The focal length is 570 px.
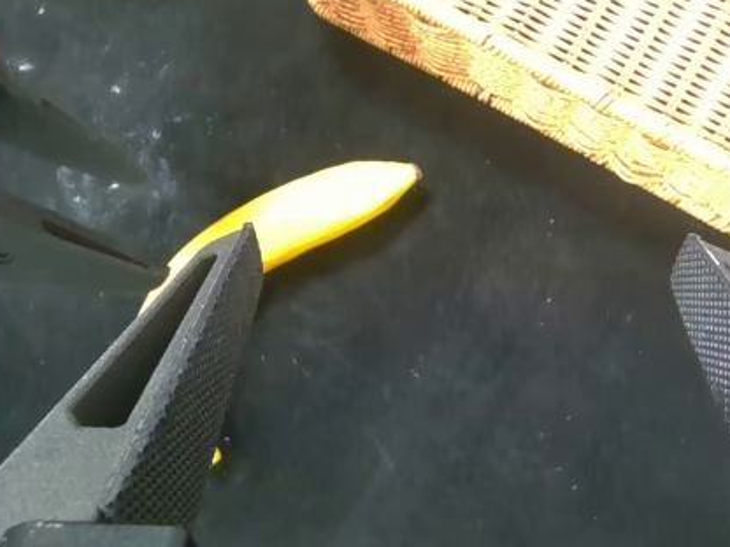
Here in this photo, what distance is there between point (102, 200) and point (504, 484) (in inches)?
10.66

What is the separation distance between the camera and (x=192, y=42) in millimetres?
345

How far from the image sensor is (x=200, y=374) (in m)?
0.099

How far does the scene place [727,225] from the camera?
0.842 feet

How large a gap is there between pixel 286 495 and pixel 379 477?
1.94 inches

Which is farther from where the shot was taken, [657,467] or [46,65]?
[46,65]

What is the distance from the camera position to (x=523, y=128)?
0.294 metres

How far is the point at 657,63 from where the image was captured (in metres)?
0.277

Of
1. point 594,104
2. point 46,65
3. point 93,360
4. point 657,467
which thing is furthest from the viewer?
point 46,65

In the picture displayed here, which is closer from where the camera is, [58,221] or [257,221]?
[58,221]

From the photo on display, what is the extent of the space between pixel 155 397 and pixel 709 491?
0.265 m

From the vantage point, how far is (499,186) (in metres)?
0.292

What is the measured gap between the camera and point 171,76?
345 millimetres

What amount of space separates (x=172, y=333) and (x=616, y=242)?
236mm

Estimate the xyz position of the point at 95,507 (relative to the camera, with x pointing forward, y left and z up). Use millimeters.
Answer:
(72, 33, -29)

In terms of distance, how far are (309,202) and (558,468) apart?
0.587 ft

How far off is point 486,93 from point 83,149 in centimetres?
20.5

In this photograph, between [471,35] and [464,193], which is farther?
[464,193]

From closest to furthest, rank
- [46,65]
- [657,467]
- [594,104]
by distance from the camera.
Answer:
[594,104] < [657,467] < [46,65]

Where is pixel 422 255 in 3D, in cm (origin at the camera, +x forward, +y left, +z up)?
(29.7, -3.0, 1.0)

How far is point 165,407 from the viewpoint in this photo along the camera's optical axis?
0.087 meters

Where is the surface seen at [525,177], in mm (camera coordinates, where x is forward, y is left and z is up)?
(290, -84, 50)

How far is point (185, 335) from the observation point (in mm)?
100
